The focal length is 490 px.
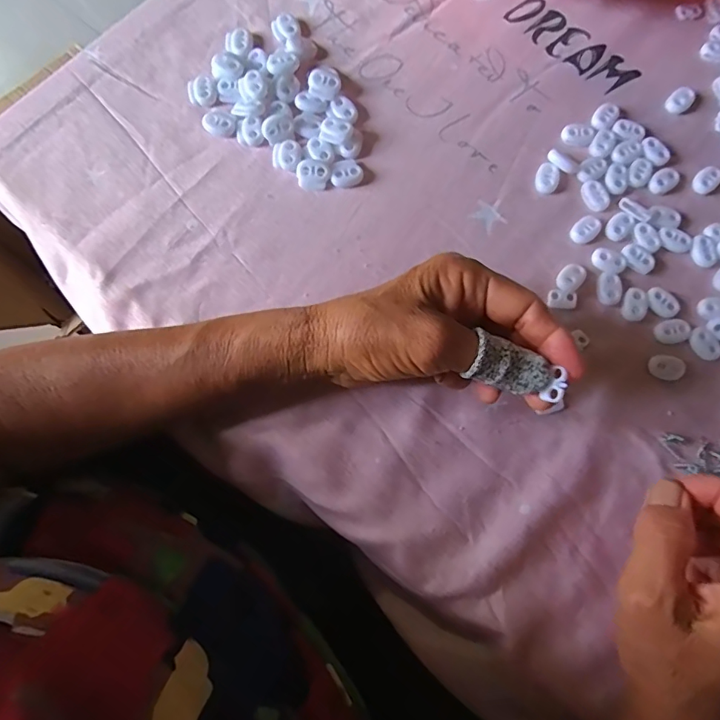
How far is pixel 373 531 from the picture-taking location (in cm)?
28.3

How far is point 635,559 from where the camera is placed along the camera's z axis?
232 millimetres

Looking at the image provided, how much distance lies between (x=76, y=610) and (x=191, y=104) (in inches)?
12.35

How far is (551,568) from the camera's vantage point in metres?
0.281

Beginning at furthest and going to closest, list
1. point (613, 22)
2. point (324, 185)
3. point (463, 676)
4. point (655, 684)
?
1. point (613, 22)
2. point (324, 185)
3. point (463, 676)
4. point (655, 684)

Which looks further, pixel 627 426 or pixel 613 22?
pixel 613 22

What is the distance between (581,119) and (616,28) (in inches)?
3.43

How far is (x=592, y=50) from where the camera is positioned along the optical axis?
1.182 ft

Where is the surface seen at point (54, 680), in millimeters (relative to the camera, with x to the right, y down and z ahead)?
(-97, 102, 154)

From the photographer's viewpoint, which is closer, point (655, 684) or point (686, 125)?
point (655, 684)

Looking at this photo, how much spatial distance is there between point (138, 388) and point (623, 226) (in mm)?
319

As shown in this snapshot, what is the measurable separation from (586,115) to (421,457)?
27.0cm

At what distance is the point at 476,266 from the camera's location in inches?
9.66

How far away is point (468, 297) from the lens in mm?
245

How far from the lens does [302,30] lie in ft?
1.152

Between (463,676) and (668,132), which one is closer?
(463,676)

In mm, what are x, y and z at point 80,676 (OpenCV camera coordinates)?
(-92, 104, 160)

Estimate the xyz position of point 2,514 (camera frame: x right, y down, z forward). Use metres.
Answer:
(-0.177, 0.077, 0.240)

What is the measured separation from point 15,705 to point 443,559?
0.667 feet

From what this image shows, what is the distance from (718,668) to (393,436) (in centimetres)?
18.0

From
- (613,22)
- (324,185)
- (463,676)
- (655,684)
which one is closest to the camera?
(655,684)

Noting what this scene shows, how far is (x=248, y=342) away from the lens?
0.811ft

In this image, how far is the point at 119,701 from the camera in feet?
0.532
